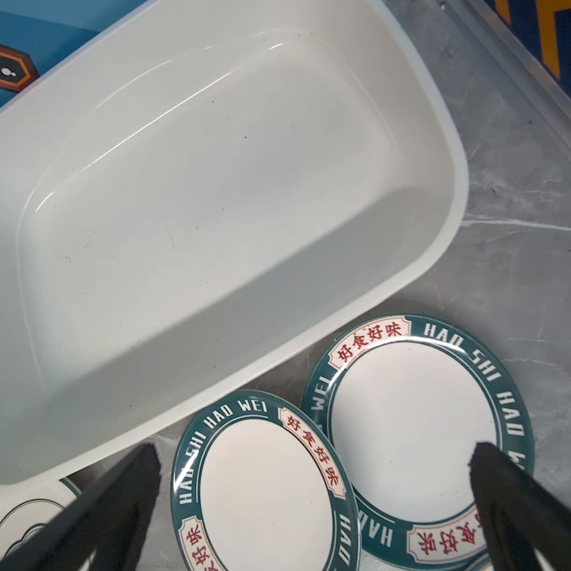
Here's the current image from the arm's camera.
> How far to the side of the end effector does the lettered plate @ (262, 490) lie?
For the lettered plate @ (262, 490): 42 mm to the left.
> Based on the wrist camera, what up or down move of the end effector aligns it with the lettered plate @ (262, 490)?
196 mm down.
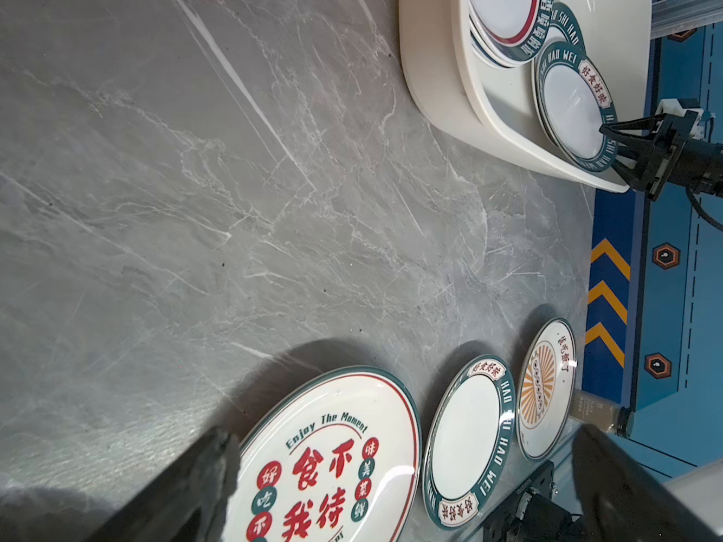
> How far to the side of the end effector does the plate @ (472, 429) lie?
For the plate @ (472, 429): 88 mm to the right.
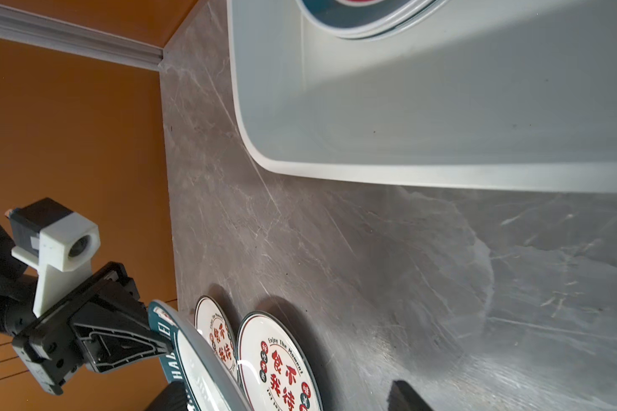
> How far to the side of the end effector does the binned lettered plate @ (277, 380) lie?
For the binned lettered plate @ (277, 380): 9 mm to the left.
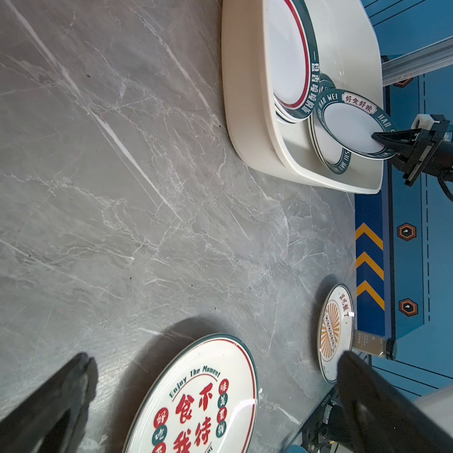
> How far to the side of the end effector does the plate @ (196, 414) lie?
For the plate @ (196, 414): 21 mm to the left.
